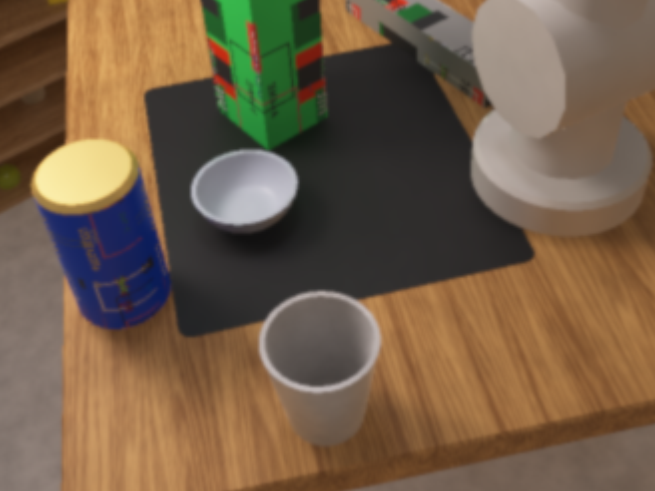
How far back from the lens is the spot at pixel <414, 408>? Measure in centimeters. 54.3 cm
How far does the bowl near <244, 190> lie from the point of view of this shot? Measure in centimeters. 67.3 cm
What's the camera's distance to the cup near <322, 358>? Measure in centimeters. 54.3 cm
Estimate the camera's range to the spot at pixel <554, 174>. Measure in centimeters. 62.0 cm
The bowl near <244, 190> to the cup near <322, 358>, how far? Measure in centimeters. 18.3 cm
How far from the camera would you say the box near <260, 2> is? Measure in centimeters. 61.0 cm
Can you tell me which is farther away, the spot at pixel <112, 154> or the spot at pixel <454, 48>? the spot at pixel <454, 48>
